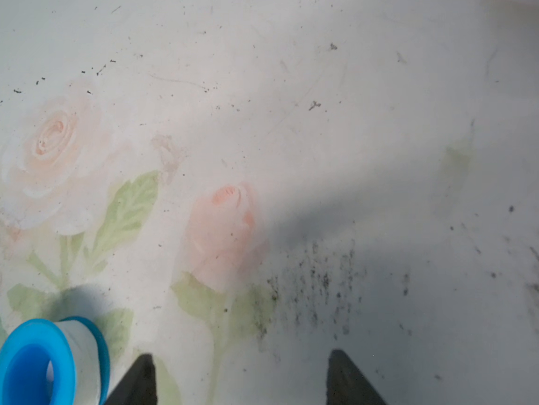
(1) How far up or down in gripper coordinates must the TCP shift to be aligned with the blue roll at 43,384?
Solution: down 0.071 metres
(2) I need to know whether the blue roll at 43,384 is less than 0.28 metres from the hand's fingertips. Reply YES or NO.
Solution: YES
